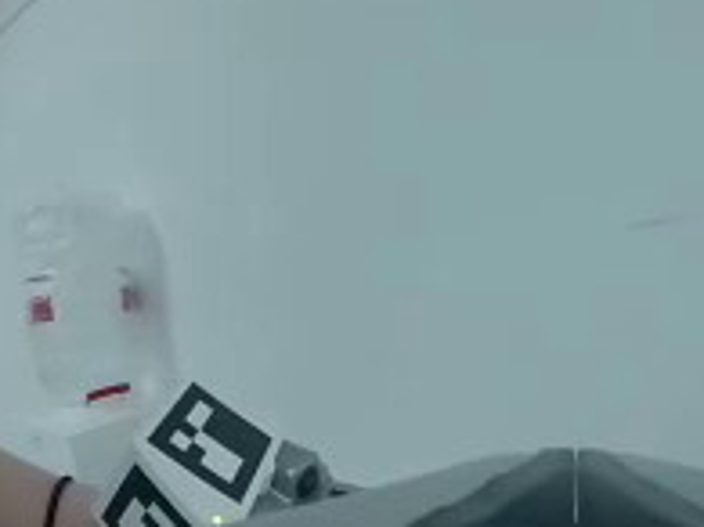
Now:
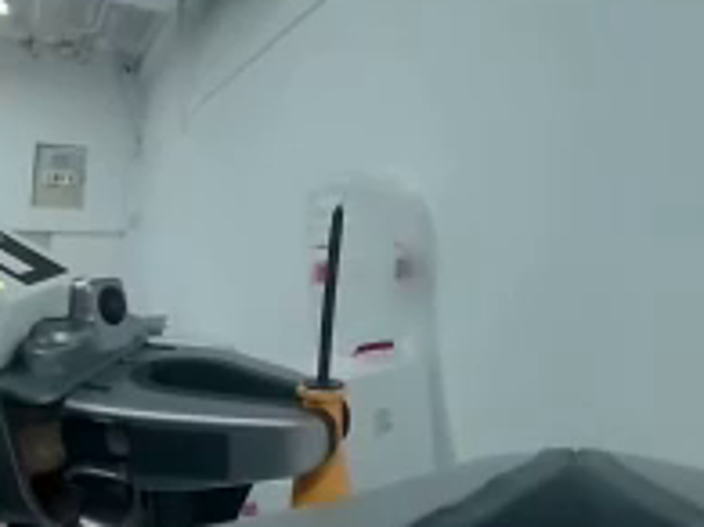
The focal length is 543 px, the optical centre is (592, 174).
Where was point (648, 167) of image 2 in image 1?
[383, 158]
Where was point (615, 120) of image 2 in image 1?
[347, 109]
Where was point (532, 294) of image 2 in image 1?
[272, 310]
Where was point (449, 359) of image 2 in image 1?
hidden
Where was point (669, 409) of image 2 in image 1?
[433, 418]
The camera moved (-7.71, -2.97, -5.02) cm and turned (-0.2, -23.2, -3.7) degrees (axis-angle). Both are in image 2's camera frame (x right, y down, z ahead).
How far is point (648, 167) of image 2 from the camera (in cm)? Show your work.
Same point in image 1: (383, 158)
Lens distortion: too large to triangulate
Depth by eye ≈ 103.0 cm
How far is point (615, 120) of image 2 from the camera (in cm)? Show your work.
Same point in image 1: (347, 109)
Lens distortion: too large to triangulate
Depth by eye ≈ 108.2 cm
